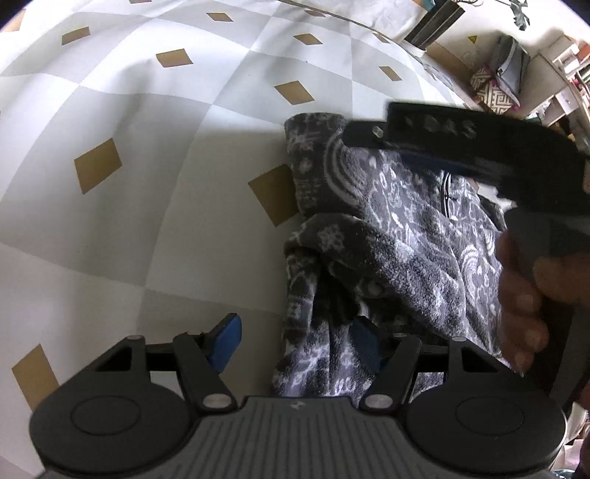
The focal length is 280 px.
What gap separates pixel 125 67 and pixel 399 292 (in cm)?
36.9

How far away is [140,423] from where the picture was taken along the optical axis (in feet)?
0.154

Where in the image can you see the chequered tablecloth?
[147,155]

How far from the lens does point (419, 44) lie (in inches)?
42.57

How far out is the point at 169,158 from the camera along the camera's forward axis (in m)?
0.203

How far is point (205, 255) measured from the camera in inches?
7.21

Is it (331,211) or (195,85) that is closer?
(331,211)

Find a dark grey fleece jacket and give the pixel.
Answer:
[398, 236]

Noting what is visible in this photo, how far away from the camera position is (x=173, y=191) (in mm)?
194

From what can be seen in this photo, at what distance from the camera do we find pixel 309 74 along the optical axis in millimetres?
342

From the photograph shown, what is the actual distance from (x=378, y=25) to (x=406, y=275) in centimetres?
149.0

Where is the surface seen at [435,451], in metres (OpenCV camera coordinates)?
(0.028, 0.040, 0.040)

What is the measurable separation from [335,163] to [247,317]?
11.7 cm

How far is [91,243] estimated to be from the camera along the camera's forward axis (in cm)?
16.3

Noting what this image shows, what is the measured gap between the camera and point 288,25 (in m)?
0.396

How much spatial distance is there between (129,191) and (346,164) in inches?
6.49

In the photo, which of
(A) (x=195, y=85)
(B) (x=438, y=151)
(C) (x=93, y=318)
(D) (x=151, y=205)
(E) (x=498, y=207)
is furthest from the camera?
(E) (x=498, y=207)

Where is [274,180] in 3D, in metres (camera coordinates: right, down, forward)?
(-0.019, -0.062, 0.220)

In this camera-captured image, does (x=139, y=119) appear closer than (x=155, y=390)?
No
